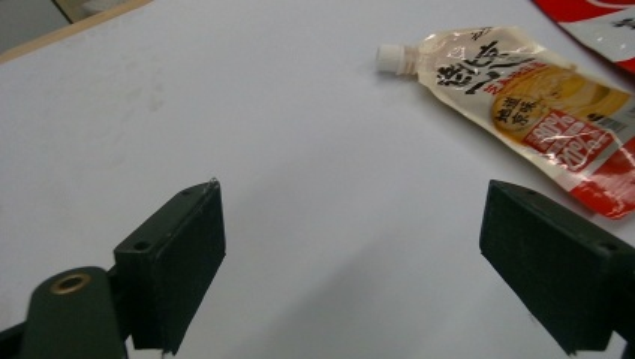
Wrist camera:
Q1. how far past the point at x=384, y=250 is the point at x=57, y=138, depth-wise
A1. 8.4 cm.

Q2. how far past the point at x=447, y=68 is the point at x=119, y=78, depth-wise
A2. 6.0 cm.

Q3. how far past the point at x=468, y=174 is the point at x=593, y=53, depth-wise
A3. 4.1 cm.

